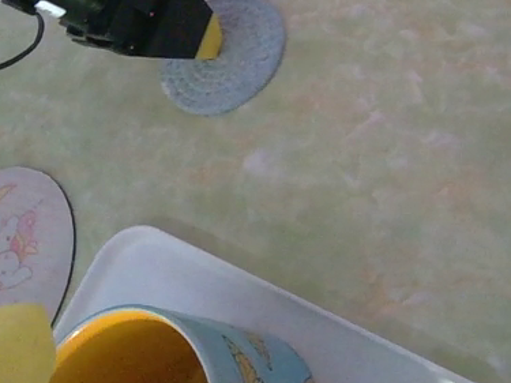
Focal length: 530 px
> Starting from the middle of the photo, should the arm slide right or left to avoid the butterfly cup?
right
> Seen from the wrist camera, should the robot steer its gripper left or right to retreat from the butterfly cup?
right
